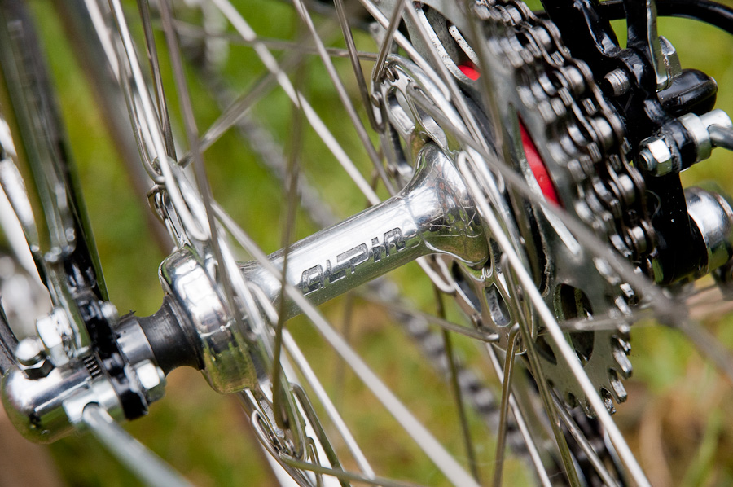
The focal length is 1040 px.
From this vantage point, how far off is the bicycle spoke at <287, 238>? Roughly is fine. 0.21 m
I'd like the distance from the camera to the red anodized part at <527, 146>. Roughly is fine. 0.23 m
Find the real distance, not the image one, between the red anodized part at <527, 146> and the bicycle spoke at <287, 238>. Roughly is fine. 0.06 m
